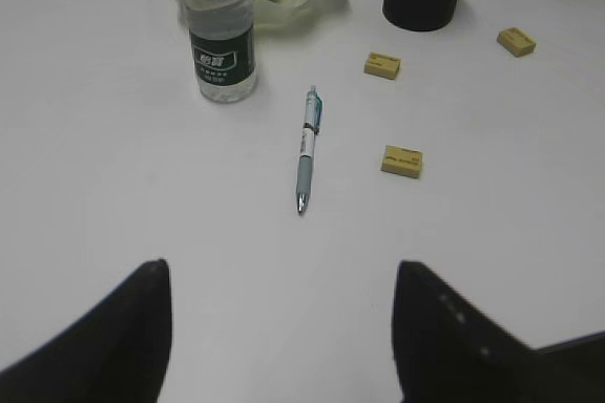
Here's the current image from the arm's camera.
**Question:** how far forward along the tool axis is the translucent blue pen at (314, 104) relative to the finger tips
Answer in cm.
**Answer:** 37.6cm.

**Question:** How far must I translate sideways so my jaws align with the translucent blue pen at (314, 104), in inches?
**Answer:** Right 1.5in.

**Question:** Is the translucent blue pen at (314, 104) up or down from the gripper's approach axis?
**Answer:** Down.

